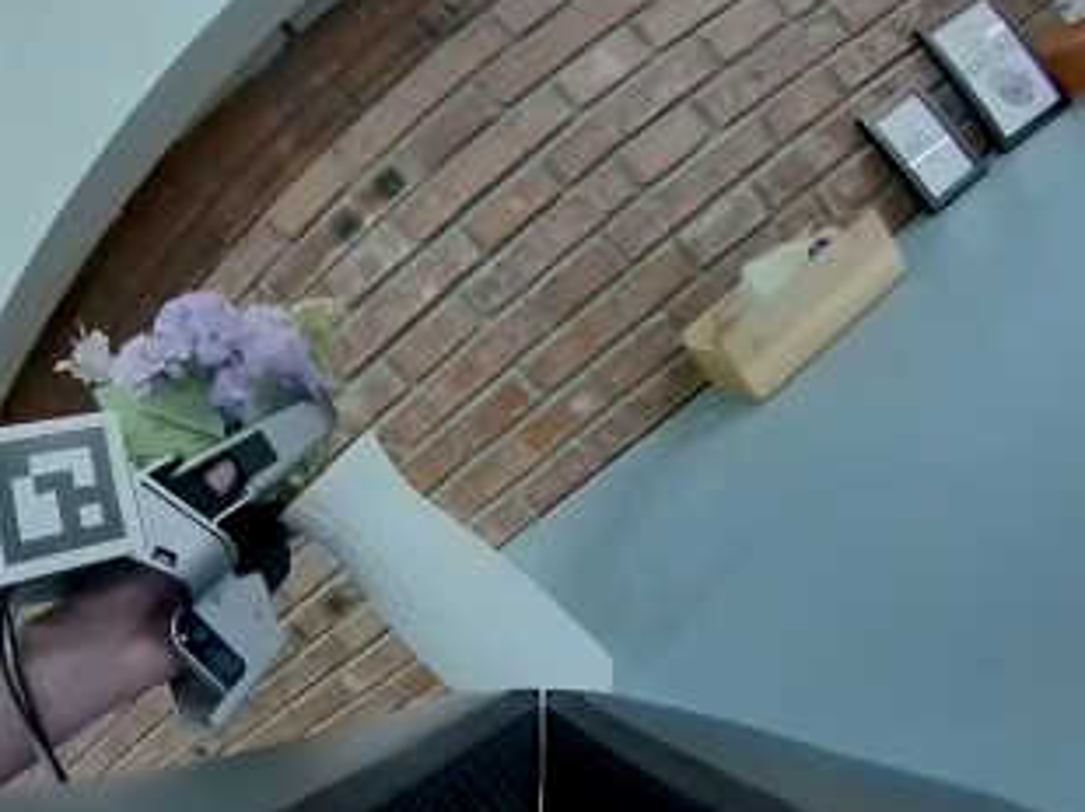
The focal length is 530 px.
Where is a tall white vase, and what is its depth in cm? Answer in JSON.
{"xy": [442, 589], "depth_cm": 31.5}
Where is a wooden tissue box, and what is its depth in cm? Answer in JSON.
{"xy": [747, 348], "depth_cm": 50.6}
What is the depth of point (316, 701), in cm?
78.1
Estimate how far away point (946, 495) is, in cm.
27.4
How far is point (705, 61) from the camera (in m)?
0.557
